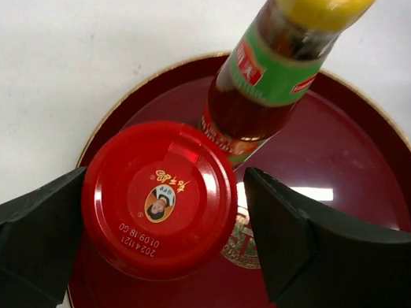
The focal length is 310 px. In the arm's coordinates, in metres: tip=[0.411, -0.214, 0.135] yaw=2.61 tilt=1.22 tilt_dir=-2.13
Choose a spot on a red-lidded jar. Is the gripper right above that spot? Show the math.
Red-lidded jar: at (158, 211)
Going straight down, the gripper lands at: (166, 174)
Error right in the picture ≈ -0.004 m
Error up in the picture ≈ -0.020 m
Picture right, in the arm's axes = (cos(yaw), sin(yaw)) = (cos(2.61), sin(2.61)) = (-0.862, 0.507)
Picture up, in the arm's axes = (-sin(yaw), cos(yaw)) = (-0.507, -0.862)
Move = error right × picture right + error up × picture up = -0.004 × (-0.862, 0.507) + (-0.020) × (-0.507, -0.862) = (0.014, 0.015) m
New position = tip + move = (0.411, -0.214) + (0.014, 0.015) = (0.425, -0.199) m
Distance to move = √(0.014² + 0.015²) = 0.021 m
Lined up (within 0.02 m)? 0.021 ≥ 0.02, so no
